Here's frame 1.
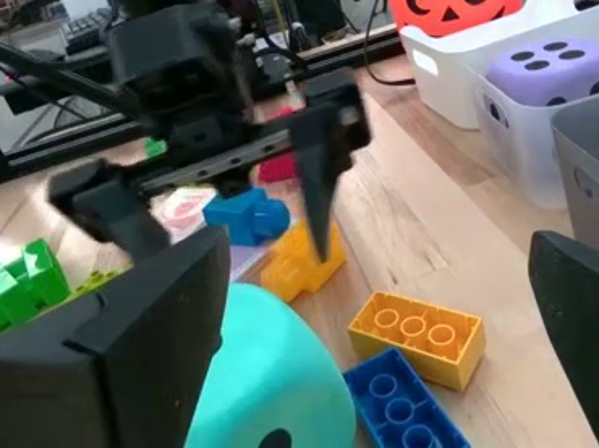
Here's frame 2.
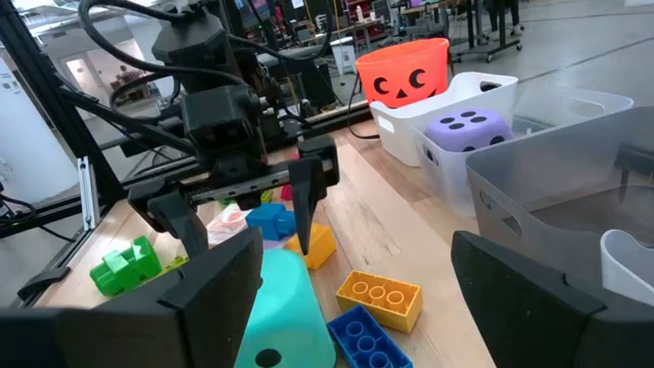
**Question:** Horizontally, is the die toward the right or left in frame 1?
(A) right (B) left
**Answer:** A

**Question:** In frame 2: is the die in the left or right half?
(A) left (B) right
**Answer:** B

